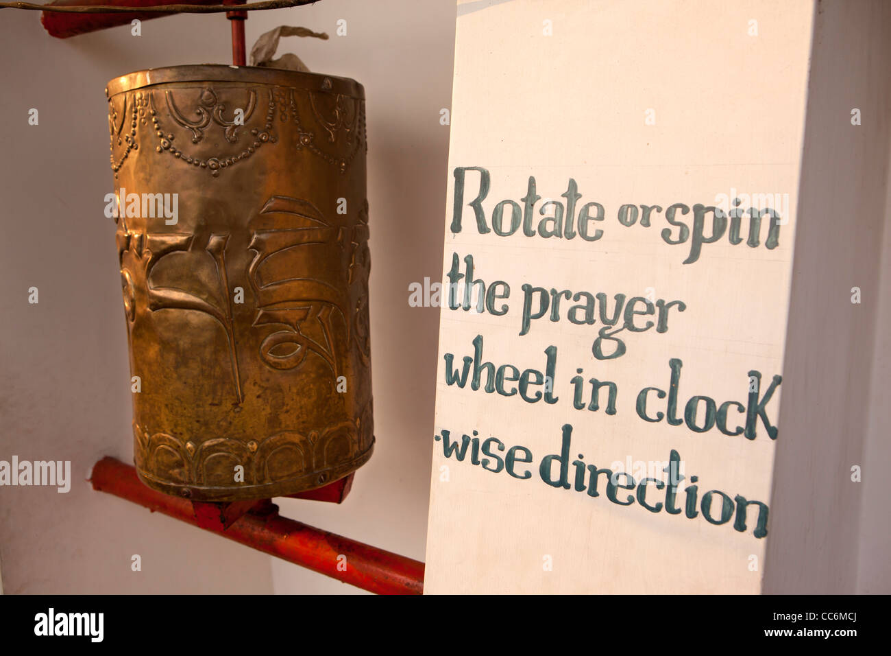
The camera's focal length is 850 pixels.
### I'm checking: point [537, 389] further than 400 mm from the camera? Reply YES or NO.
YES.

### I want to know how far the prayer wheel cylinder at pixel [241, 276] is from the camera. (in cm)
71.6 cm.

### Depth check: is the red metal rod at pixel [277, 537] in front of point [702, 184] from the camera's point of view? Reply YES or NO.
NO.

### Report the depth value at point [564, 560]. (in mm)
633 mm.

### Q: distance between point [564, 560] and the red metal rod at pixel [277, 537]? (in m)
0.369 m.

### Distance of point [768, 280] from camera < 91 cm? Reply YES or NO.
YES.

